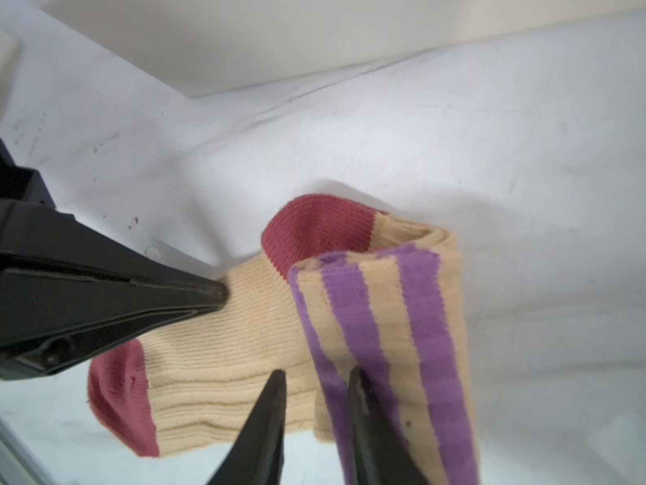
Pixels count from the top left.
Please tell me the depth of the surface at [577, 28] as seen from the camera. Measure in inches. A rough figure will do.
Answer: 4 inches.
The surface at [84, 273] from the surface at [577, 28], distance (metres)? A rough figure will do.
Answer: 0.20 metres.
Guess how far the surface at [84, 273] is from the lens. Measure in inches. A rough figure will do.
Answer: 4 inches.
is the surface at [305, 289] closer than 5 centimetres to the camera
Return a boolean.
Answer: False
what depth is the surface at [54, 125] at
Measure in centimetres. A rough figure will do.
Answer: 19 centimetres.
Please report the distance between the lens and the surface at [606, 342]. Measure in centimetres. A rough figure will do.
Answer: 10 centimetres.
